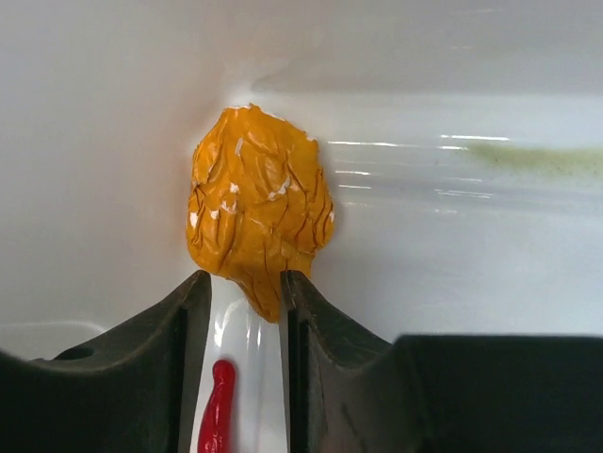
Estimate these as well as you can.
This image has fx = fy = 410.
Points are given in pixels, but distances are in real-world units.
1. how far away is pixel column 506, row 204 from pixel column 196, row 251
Reply in plain English.
I'd say 11.4 centimeters.
2. Where along the depth axis is pixel column 196, row 251, counting from the camera? Reply in plain English.
14.1 centimeters or so.
3. distance from camera to pixel column 506, row 204? Reply in plain English.
Roughly 15.6 centimeters.
4. I want to know how far pixel column 53, row 299 is from pixel column 244, row 274. Reply in plain English.
It's about 13.5 centimeters.
5. What's the distance to pixel column 244, row 274 from the camera position? Reply in plain English.
The camera is 13.8 centimeters from pixel column 244, row 274.
